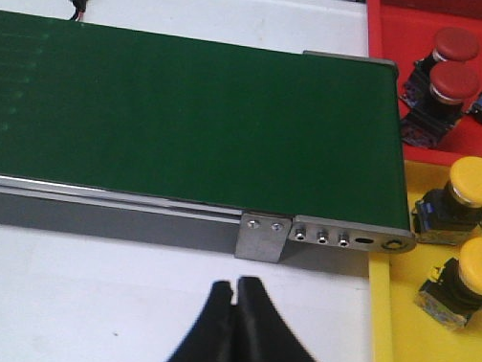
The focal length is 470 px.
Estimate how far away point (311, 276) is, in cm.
35.3
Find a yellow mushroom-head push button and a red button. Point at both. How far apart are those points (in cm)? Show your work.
Yellow mushroom-head push button: pixel (448, 213), depth ≈ 34.0 cm
Red button: pixel (456, 44), depth ≈ 38.6 cm
Difference across the image ≈ 13.7 cm
Depth difference = 38.6 - 34.0 = 4.6 cm
Total distance = sqrt(difference across the image^2 + depth difference^2) = sqrt(13.7^2 + 4.6^2) = 14.5 cm
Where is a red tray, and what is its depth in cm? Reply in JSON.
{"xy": [409, 4], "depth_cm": 52.7}
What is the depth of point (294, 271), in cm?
35.4
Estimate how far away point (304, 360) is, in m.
0.078
